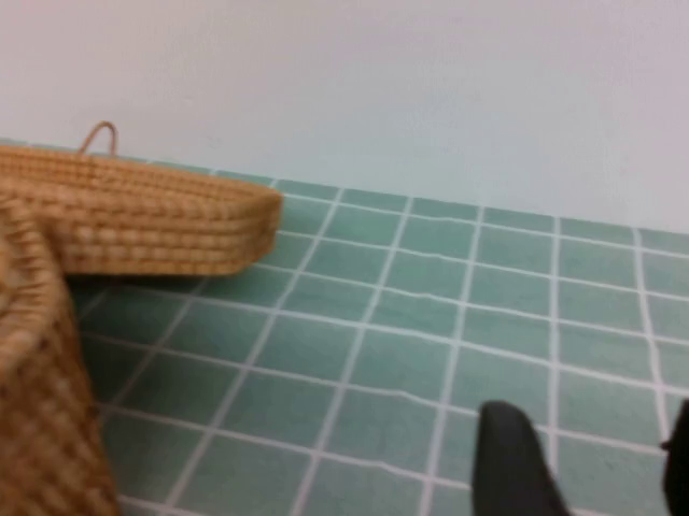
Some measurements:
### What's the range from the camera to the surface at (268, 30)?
398 mm

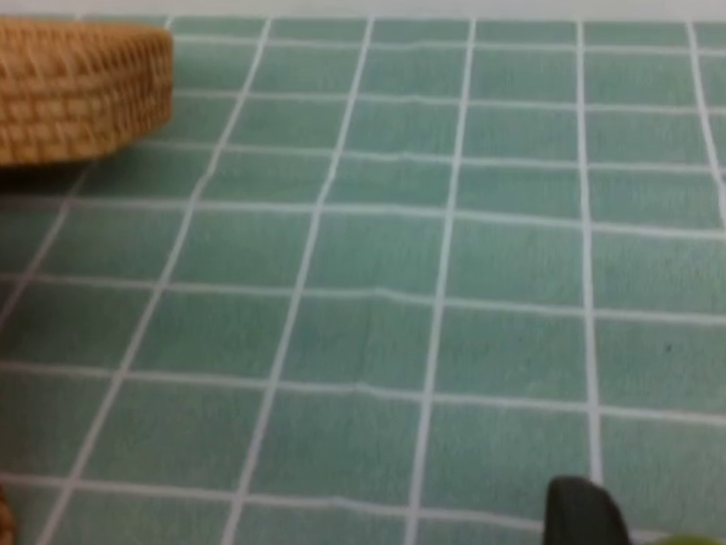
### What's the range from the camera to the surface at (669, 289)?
287 mm

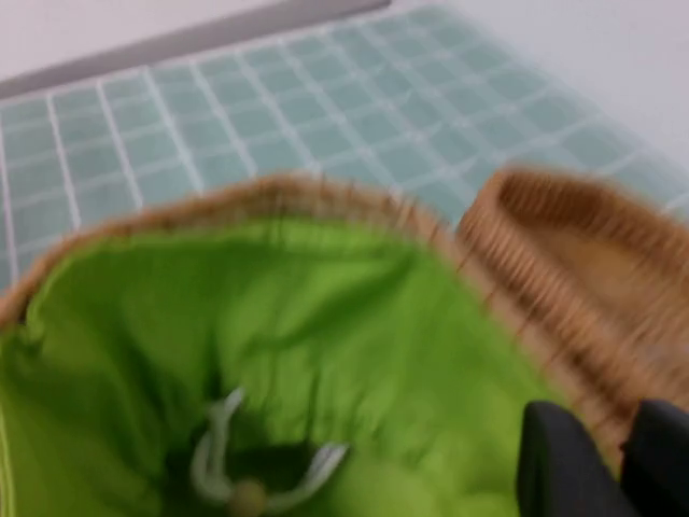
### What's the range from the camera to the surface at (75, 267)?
209 mm

